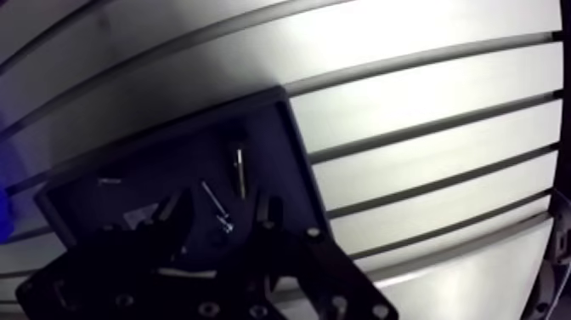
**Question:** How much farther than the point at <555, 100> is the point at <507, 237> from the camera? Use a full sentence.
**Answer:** Compared with the point at <555, 100>, the point at <507, 237> is farther from the lens by 53 mm.

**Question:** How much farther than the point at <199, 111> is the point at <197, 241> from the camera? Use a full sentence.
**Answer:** Compared with the point at <199, 111>, the point at <197, 241> is farther from the lens by 39 mm.

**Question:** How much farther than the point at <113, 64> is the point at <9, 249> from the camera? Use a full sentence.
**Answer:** Compared with the point at <113, 64>, the point at <9, 249> is farther from the lens by 84 mm.

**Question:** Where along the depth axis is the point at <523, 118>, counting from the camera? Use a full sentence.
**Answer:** The depth of the point at <523, 118> is 207 mm.

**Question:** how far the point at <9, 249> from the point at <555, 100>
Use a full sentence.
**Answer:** The point at <9, 249> and the point at <555, 100> sit about 572 mm from each other.

